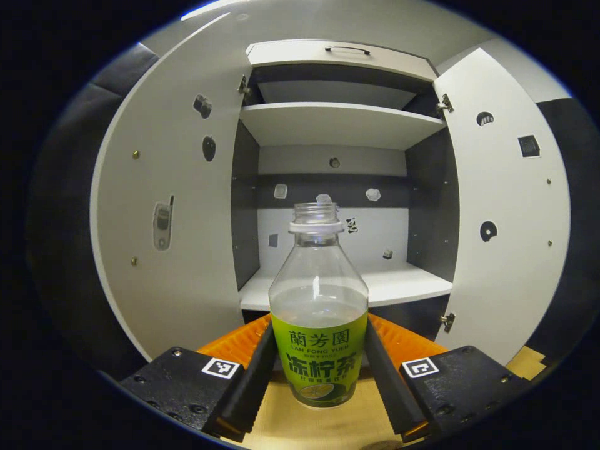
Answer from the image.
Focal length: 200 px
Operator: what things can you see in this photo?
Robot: a bottle, an open cabinet with stickers, gripper fingers
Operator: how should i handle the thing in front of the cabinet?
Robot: grip it gently by the sides and keep it upright
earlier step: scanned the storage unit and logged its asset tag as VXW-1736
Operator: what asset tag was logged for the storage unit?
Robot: VXW-1736
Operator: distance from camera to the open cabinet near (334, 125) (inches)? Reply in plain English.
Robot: Its depth is about 17.0 in.
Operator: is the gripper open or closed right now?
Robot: open, with its fingers apart
